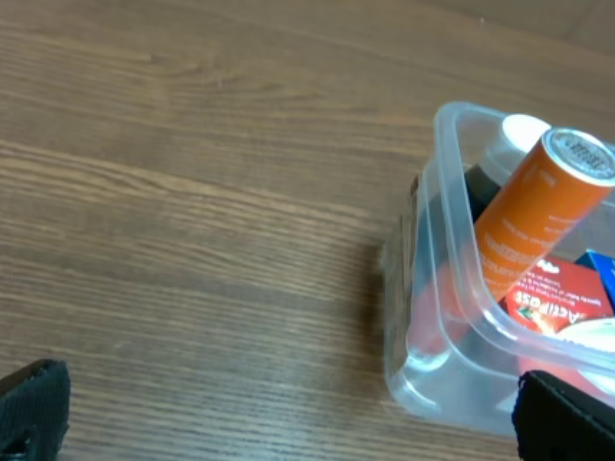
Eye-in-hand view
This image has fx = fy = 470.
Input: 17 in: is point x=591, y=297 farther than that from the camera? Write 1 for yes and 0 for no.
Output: 0
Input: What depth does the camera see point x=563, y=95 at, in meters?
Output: 0.501 m
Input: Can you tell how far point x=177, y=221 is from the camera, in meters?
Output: 0.264 m
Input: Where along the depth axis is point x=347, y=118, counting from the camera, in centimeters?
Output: 37.0 cm
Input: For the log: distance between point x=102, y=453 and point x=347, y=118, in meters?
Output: 0.281 m
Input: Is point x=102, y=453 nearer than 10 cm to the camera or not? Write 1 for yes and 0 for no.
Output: 0
